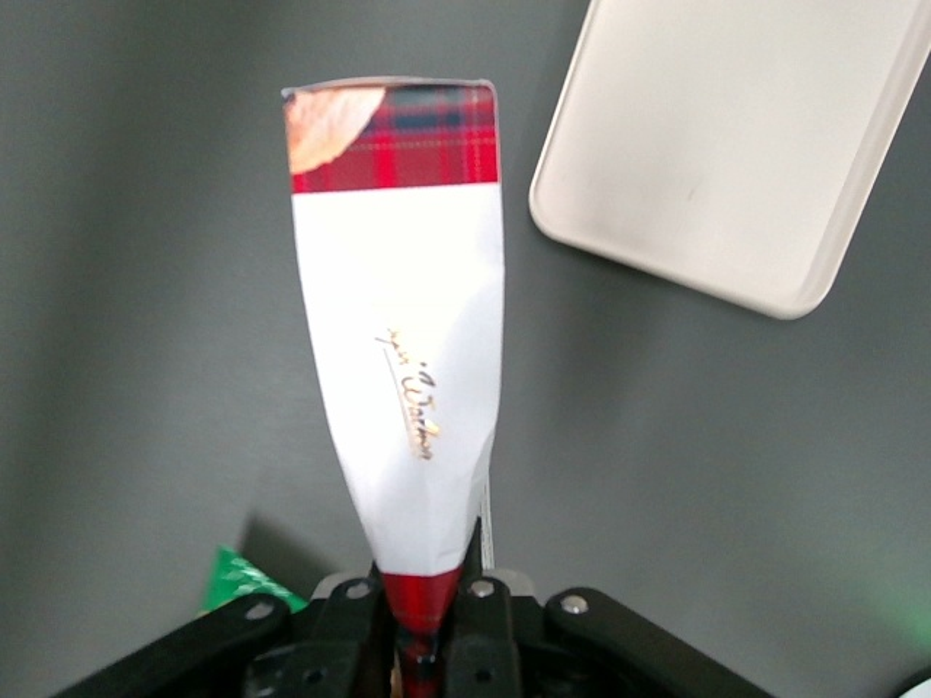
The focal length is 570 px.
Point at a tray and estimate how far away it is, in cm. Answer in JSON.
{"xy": [735, 151], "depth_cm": 44.0}
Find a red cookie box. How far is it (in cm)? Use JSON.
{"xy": [402, 335], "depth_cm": 10.8}
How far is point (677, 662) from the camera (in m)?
0.092
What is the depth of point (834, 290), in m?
0.463
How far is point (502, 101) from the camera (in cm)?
43.4
